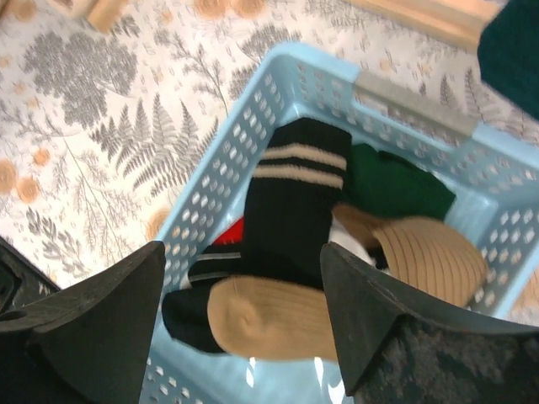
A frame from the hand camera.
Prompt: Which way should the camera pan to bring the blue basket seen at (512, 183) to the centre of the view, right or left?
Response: Right.

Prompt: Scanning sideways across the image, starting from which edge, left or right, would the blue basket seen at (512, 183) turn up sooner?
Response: Right.

